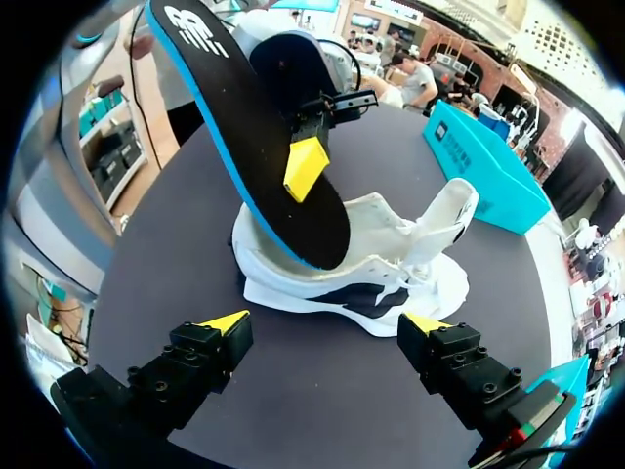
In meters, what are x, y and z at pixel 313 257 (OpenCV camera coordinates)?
(-0.008, 0.012, 0.141)

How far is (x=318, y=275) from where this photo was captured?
0.547ft

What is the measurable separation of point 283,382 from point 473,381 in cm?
19.6

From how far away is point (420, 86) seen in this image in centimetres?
124.9

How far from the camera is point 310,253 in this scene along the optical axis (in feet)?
0.448

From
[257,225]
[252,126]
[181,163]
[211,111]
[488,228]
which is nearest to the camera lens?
[211,111]

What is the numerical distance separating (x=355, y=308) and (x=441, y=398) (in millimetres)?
190

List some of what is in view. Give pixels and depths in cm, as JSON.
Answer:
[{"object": "shoe", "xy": [366, 278], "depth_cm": 15.7}]

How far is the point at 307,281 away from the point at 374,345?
0.130m

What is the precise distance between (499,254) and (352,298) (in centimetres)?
40.0

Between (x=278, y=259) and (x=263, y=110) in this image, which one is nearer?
(x=263, y=110)

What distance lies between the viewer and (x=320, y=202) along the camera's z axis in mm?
163

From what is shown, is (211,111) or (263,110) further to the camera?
(263,110)

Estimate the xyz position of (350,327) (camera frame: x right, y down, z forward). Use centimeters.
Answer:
(2.8, 10.2, 22.4)

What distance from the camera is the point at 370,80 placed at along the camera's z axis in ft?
4.765

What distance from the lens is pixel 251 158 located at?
92mm

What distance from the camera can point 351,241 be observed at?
19.7cm

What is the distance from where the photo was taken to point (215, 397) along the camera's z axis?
0.151m
